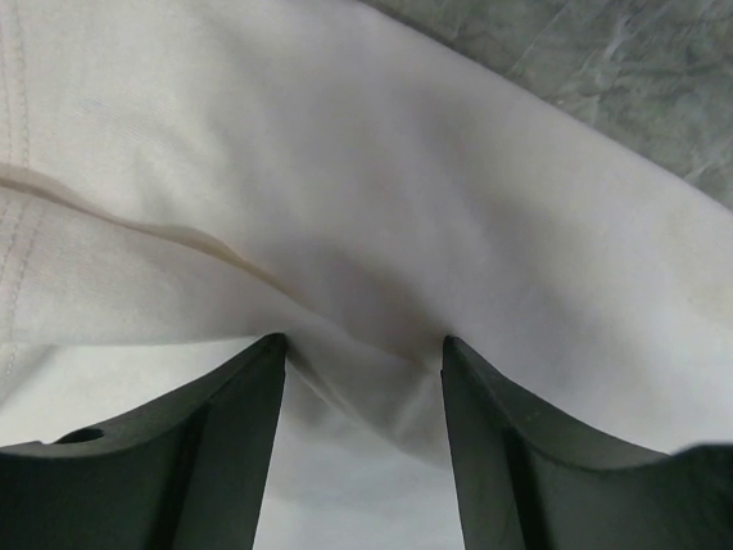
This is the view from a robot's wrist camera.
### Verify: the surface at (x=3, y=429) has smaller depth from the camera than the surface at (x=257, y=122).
No.

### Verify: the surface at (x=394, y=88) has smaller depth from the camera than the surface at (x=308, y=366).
Yes.

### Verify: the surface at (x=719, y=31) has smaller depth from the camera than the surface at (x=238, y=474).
No.

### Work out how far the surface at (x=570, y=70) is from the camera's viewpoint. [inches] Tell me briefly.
About 5 inches from the camera.

